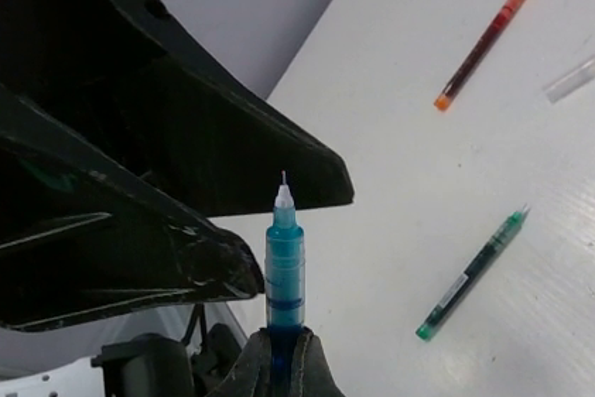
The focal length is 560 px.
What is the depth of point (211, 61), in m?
0.158
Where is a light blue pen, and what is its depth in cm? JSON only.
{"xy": [284, 259], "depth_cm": 13.0}
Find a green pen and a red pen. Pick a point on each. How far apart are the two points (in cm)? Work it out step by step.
Green pen: at (471, 279), depth ≈ 40.8 cm
Red pen: at (482, 47), depth ≈ 45.4 cm
Offset in the image plane ≈ 19.2 cm
Depth offset = 45.4 - 40.8 = 4.6 cm
Distance = √(offset in the image plane² + depth offset²) = √(19.2² + 4.6²) = 19.7 cm
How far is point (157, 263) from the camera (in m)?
0.128
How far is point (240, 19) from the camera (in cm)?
60.3
